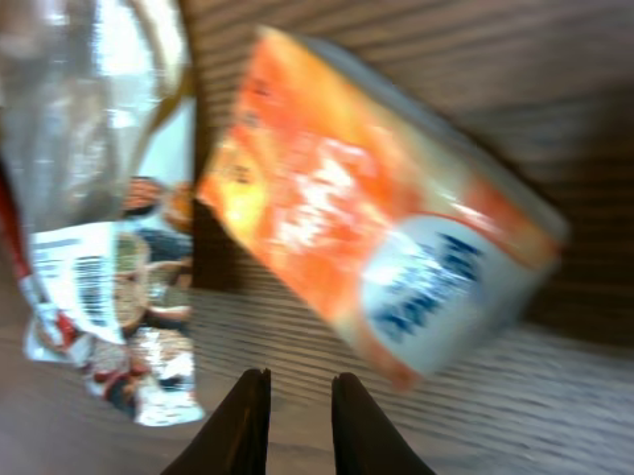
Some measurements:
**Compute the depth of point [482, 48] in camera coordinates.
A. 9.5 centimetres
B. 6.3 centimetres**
A. 9.5 centimetres

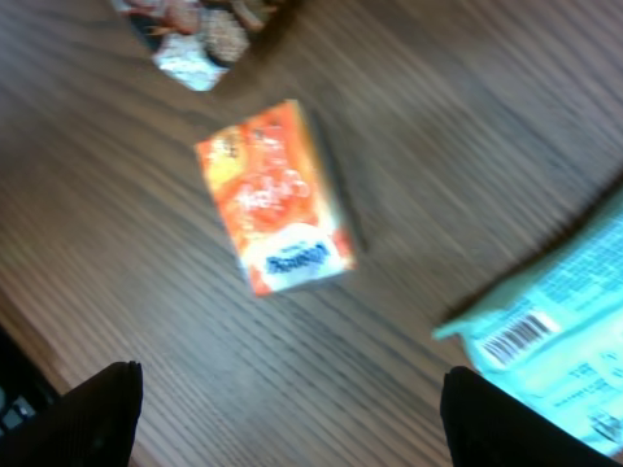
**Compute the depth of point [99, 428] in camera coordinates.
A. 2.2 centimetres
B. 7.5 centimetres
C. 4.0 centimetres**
B. 7.5 centimetres

